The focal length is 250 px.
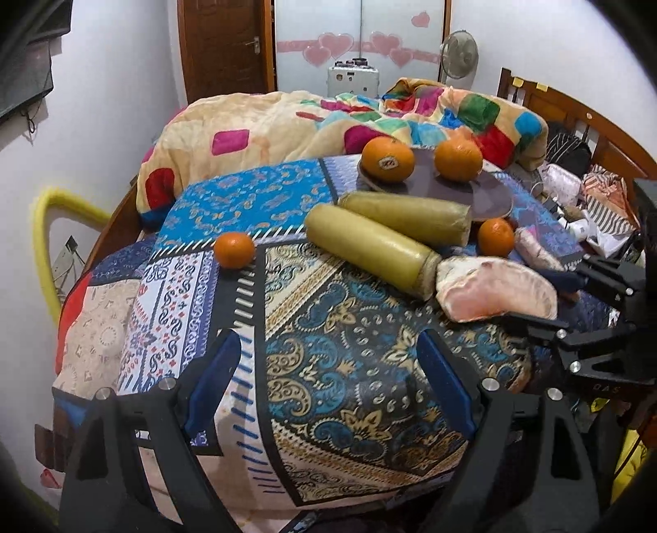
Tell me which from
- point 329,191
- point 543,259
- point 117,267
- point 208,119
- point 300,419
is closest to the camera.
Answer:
point 300,419

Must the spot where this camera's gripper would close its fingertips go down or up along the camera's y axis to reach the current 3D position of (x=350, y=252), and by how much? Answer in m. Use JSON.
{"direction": "up", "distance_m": 0.043}

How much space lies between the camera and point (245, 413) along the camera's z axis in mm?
115

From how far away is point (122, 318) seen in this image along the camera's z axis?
26.0 cm

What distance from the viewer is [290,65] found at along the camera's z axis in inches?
60.33

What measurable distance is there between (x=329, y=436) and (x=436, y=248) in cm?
17.1

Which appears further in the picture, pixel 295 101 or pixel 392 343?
pixel 295 101

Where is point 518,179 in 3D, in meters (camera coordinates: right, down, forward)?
(0.613, -0.276, 0.615)

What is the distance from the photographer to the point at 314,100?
0.848m

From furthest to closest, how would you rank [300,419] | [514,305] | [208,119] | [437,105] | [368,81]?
[368,81] → [437,105] → [208,119] → [514,305] → [300,419]

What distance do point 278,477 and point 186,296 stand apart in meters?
0.146

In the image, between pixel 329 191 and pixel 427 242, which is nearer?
pixel 427 242

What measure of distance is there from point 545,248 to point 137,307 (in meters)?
0.423

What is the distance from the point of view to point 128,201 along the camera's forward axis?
1.570 ft

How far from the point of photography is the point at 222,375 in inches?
3.31

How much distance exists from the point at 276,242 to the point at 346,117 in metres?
0.456

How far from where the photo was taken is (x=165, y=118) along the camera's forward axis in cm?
168.4

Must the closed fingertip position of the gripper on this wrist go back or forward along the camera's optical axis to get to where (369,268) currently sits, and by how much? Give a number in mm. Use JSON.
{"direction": "forward", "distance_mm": 46}

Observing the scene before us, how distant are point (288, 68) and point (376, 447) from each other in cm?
222.8

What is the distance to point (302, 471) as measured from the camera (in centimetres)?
10.7

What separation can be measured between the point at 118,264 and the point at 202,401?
0.436m

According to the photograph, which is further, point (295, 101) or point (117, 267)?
point (295, 101)

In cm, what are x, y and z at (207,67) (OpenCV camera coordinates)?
(-122.3, -199.1, 173.4)

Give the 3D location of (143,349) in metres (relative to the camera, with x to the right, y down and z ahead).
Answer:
(-0.136, 0.063, 0.140)

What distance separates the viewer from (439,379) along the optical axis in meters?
0.083

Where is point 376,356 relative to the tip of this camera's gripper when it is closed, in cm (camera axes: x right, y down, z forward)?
(2.8, 2.0, 1.0)

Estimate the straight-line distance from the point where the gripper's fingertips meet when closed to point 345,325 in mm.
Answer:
29
